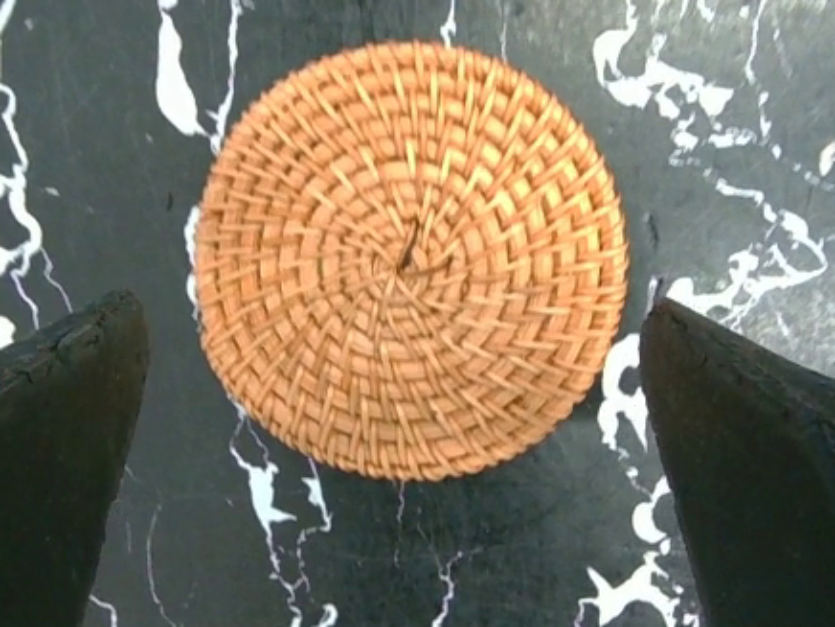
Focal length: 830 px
the wicker coaster at x=410, y=246_width (centimeters): 10
